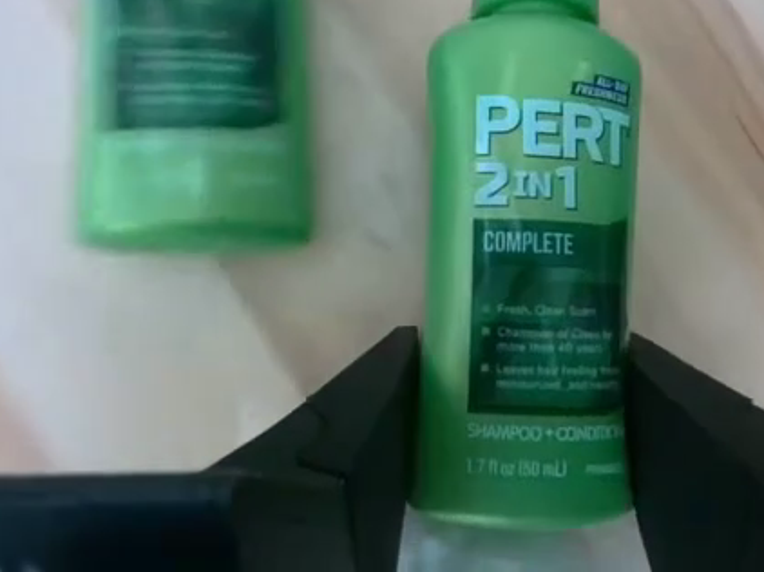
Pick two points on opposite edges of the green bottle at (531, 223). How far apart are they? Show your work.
Real span ≈ 3.1 cm
Edges: (433, 221), (632, 226)
Span in pixels = √((632 - 433)² + (226 - 221)²) = 199 px
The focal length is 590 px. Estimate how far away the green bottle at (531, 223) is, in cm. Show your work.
Distance = focal length × real span / span in pixels = 590 × 3.1 / 199 = 9.2 cm
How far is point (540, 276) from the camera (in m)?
0.09
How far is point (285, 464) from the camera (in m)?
0.06
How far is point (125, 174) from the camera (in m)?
0.09
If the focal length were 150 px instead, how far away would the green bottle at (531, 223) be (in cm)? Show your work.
Distance = focal length × real span / span in pixels = 150 × 3.1 / 199 = 2.3 cm
